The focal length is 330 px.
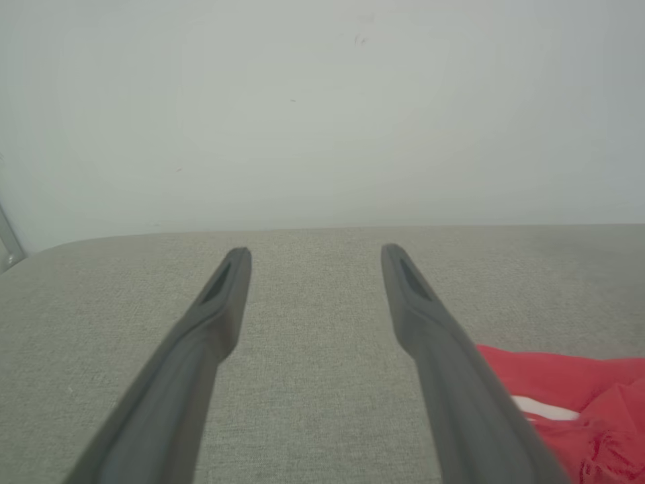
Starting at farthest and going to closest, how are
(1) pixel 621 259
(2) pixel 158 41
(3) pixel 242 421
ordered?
(2) pixel 158 41
(1) pixel 621 259
(3) pixel 242 421

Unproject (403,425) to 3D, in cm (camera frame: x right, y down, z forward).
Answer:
(5.6, 12.6, 22.8)

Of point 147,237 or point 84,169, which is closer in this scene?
point 147,237

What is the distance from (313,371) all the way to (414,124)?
0.475 metres

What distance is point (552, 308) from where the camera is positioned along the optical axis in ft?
1.058

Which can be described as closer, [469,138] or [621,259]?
[621,259]

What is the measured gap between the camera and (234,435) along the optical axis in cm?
22.3

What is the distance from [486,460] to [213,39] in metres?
0.595

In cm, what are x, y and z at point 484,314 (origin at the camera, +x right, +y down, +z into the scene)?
(15.5, 7.0, 31.5)

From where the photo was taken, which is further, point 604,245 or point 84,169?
point 84,169

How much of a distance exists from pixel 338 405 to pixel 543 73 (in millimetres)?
634

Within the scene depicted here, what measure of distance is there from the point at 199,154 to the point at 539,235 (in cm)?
56.5

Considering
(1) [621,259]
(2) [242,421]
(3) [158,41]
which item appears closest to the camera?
(2) [242,421]

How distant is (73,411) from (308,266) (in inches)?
9.50

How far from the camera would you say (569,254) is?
16.40 inches

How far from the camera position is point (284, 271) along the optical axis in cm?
38.2

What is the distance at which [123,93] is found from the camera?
1.727 ft

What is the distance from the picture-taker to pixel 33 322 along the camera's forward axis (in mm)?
317

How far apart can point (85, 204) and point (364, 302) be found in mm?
582

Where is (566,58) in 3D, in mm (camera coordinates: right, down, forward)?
(422, -317, 534)

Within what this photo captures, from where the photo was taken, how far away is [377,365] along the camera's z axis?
0.268m

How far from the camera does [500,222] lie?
69.7 centimetres

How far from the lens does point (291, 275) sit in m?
0.374
